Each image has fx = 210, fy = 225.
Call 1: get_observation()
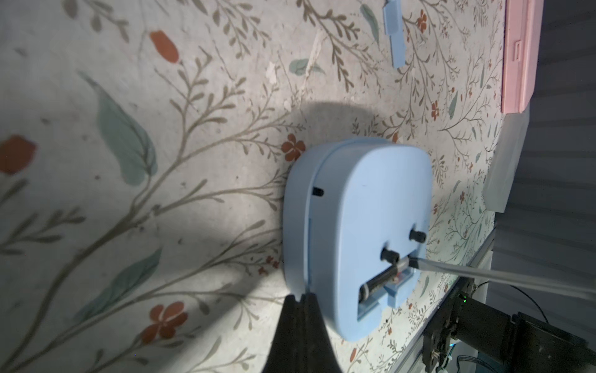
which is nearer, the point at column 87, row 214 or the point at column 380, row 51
The point at column 87, row 214 and the point at column 380, row 51 differ in depth, and the closer of them is the point at column 87, row 214.

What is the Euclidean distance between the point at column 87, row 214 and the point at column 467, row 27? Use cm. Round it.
The distance from the point at column 87, row 214 to the point at column 467, row 27 is 34 cm.

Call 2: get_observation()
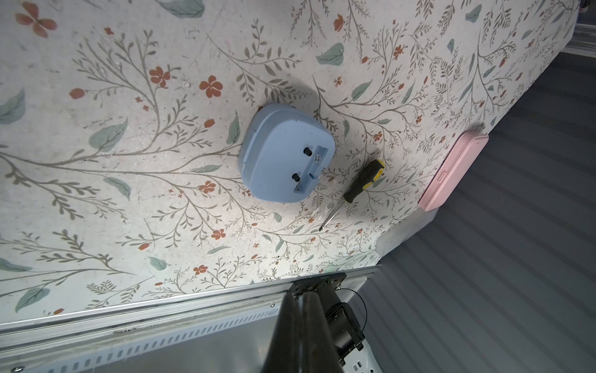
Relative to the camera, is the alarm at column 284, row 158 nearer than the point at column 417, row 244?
yes

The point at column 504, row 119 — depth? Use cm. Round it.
Measured from the camera, the point at column 504, row 119 is 55 cm away.

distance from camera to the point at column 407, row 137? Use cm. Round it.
The image puts the point at column 407, row 137 at a depth of 36 cm.

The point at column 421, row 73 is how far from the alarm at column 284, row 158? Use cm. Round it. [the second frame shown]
The distance of the alarm at column 284, row 158 from the point at column 421, row 73 is about 23 cm.

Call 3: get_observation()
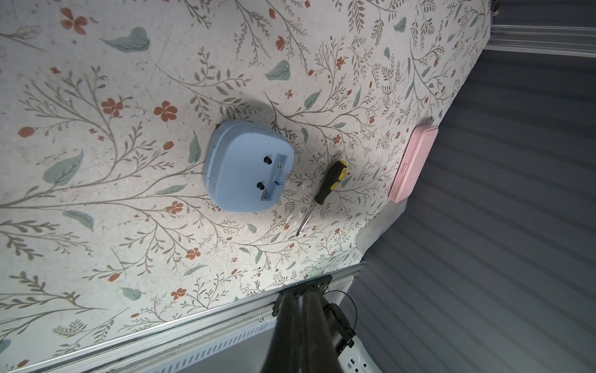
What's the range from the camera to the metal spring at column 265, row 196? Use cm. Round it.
Seen from the camera, the metal spring at column 265, row 196 lies at a depth of 25 cm.

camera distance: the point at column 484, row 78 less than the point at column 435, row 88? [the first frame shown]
no

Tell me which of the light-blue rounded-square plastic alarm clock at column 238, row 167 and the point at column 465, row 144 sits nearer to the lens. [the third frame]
Of the light-blue rounded-square plastic alarm clock at column 238, row 167 and the point at column 465, row 144, the shallower in depth is the light-blue rounded-square plastic alarm clock at column 238, row 167.

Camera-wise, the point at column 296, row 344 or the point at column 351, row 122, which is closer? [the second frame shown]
Of the point at column 296, row 344 and the point at column 351, row 122, the one in front from the camera's view is the point at column 296, row 344.

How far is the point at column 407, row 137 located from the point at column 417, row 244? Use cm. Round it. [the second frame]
The point at column 417, row 244 lies at a distance from the point at column 407, row 137 of about 43 cm.

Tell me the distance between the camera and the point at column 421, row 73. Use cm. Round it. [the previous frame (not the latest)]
The point at column 421, row 73 appears at a camera distance of 28 cm.

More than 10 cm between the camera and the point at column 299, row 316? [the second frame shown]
no

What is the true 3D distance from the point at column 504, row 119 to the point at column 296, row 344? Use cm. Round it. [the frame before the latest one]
As the crow flies, the point at column 504, row 119 to the point at column 296, row 344 is 76 cm.

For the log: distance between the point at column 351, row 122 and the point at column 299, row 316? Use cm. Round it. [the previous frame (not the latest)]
The actual distance between the point at column 351, row 122 and the point at column 299, row 316 is close to 24 cm.

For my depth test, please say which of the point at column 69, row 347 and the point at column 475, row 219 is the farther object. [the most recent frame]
Comparing the point at column 475, row 219 and the point at column 69, row 347, the more distant object is the point at column 475, row 219.

